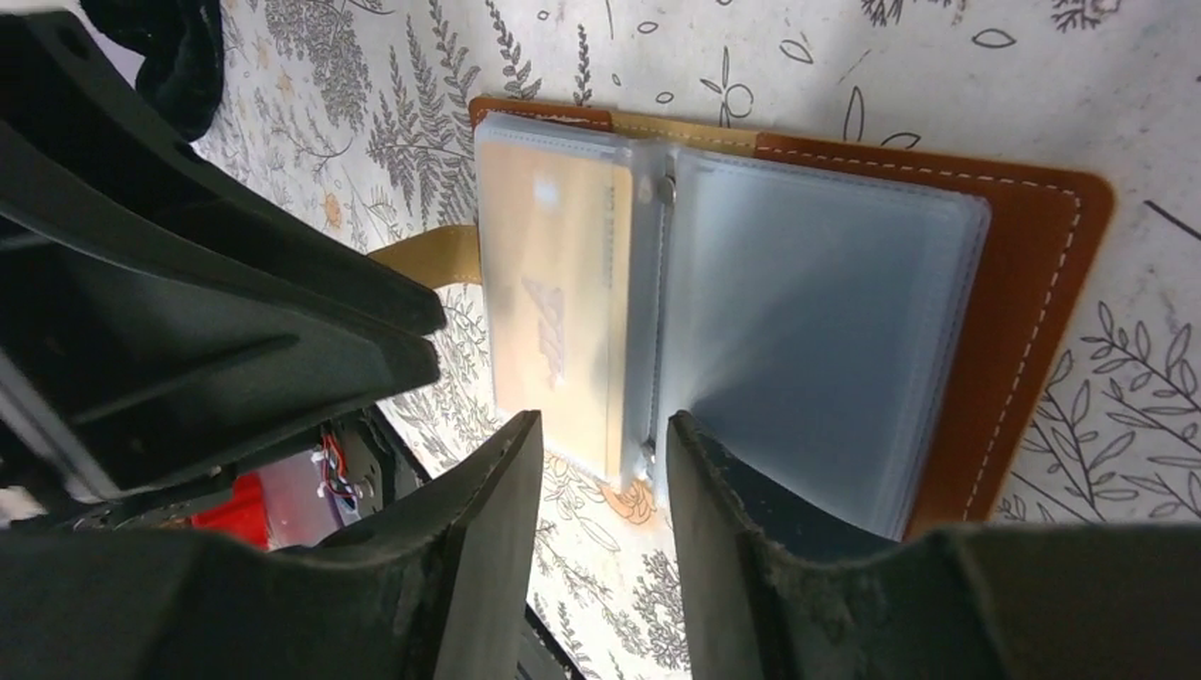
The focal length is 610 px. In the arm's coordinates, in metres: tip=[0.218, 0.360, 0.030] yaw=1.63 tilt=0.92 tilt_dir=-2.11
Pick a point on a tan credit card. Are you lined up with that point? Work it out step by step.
Tan credit card: pixel (557, 197)
Spot straight below the gripper: (637, 406)
Error right in the image ~ -0.025 m
Error up in the image ~ 0.050 m
Image right, in the arm's axes = (cos(yaw), sin(yaw)) = (cos(1.63), sin(1.63)) = (-0.059, 0.998)
Image up, in the arm's axes = (-sin(yaw), cos(yaw)) = (-0.998, -0.059)
Move = error right * image right + error up * image up = -0.025 * (-0.059, 0.998) + 0.050 * (-0.998, -0.059) = (-0.048, -0.028) m
New position = tip + move = (0.218, 0.360) + (-0.048, -0.028) = (0.170, 0.332) m
Length of the move = sqrt((-0.048)**2 + (-0.028)**2) = 0.056 m
Lined up (within 0.02 m)? 0.056 >= 0.02, so no
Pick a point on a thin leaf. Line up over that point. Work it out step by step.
Thin leaf: pixel (1119, 445)
Spot straight below the gripper: (637, 406)
Error right in the image ~ 0.092 m
Error up in the image ~ 0.024 m, after correcting for the viewing angle (in raw pixels, the point is below the landing spot)
Image right, in the arm's axes = (cos(yaw), sin(yaw)) = (cos(1.63), sin(1.63)) = (-0.059, 0.998)
Image up, in the arm's axes = (-sin(yaw), cos(yaw)) = (-0.998, -0.059)
Move = error right * image right + error up * image up = 0.092 * (-0.059, 0.998) + 0.024 * (-0.998, -0.059) = (-0.029, 0.090) m
New position = tip + move = (0.218, 0.360) + (-0.029, 0.090) = (0.189, 0.450) m
Length of the move = sqrt((-0.029)**2 + 0.090**2) = 0.095 m
Lined up before moving (within 0.02 m)? 0.095 >= 0.02, so no
